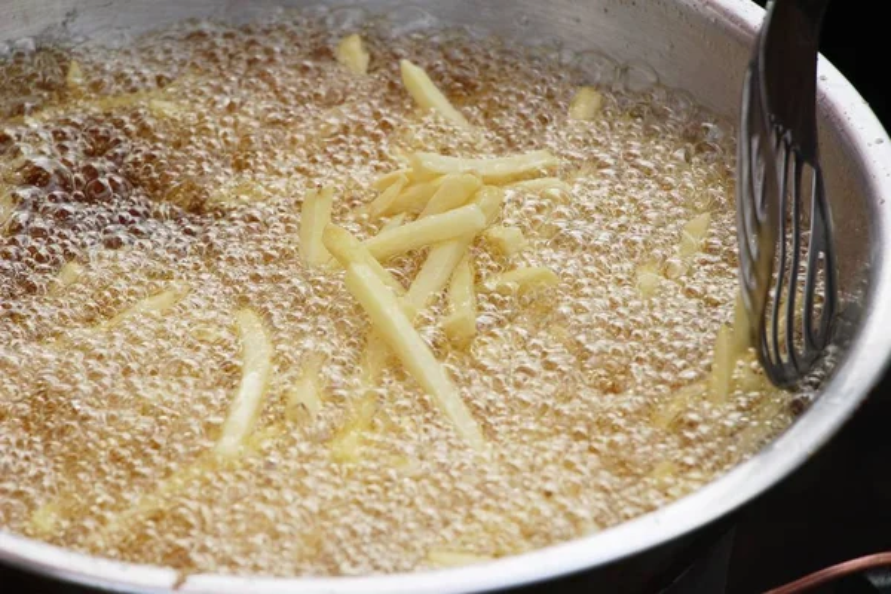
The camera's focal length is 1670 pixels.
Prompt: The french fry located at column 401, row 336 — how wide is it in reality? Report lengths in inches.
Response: I'd say 0.4 inches.

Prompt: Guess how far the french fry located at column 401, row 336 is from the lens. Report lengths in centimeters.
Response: It's about 50.1 centimeters away.

